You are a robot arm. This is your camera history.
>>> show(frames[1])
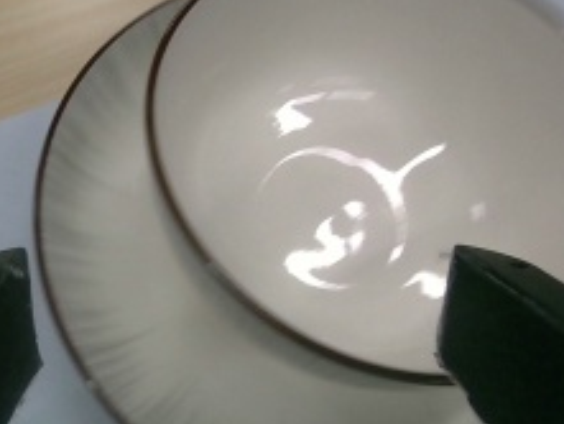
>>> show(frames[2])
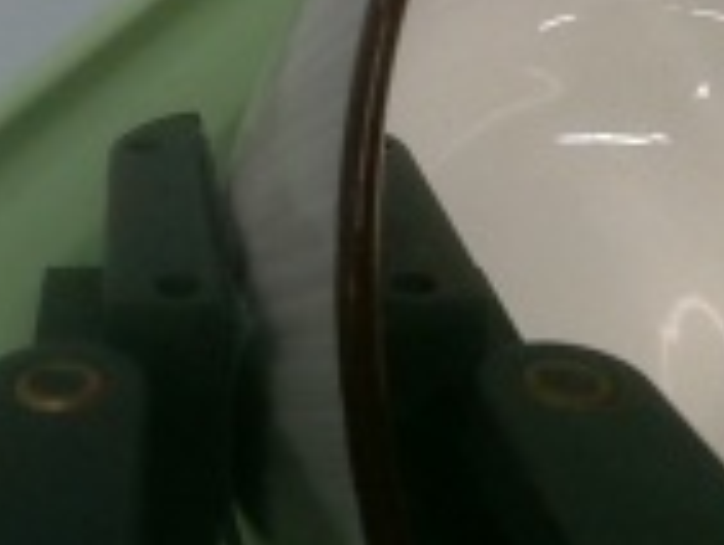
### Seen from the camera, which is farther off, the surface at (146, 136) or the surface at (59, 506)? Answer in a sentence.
The surface at (146, 136) is the more distant one.

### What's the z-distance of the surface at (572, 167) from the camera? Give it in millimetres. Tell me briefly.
Around 123 millimeters.

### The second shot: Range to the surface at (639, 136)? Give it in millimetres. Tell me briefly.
124 millimeters from the camera.

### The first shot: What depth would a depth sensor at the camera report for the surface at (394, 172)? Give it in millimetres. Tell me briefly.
195 millimeters from the camera.

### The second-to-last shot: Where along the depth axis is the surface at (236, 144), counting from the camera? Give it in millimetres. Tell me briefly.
Roughly 195 millimeters from the viewpoint.

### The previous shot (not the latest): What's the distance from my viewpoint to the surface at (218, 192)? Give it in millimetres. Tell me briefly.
Maybe 188 millimeters.

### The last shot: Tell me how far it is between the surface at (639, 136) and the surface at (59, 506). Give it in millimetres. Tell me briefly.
~83 millimeters

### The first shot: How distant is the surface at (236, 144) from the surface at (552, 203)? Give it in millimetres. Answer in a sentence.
They're about 96 millimeters apart.

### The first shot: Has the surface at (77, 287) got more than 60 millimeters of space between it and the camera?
yep

